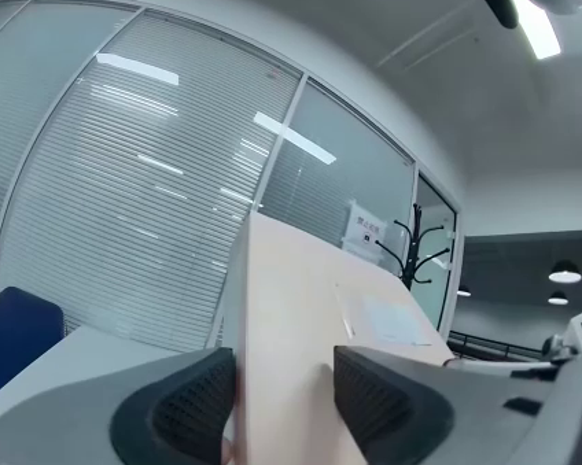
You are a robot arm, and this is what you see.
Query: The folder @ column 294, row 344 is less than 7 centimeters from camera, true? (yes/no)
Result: No
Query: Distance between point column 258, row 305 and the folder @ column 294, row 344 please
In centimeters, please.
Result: 2.8 centimeters
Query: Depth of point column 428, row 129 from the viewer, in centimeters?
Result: 167.5 centimeters
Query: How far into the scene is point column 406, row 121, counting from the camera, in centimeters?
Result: 152.1 centimeters
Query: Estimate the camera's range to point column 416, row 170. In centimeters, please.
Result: 146.4 centimeters
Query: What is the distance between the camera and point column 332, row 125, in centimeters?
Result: 115.5 centimeters
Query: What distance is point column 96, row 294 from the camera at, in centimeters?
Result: 58.5 centimeters
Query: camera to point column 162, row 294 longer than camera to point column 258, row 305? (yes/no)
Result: Yes
